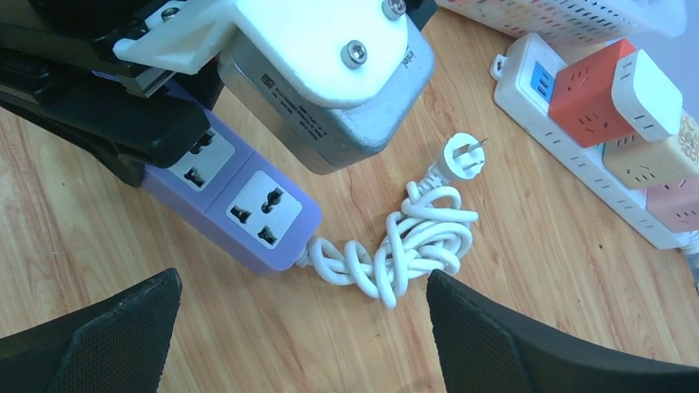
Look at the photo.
In the gripper's forward direction, the gap from the tips to the white plug located at column 457, row 166 measures 14.2 centimeters.
To center on the white plug located at column 457, row 166, the arm must translate right.
The side offset from the fingertips to the cube located at column 584, row 113 works out to 24.0 centimeters right.
The fingertips would draw level with the cube located at column 584, row 113 after a forward move of 22.6 centimeters.
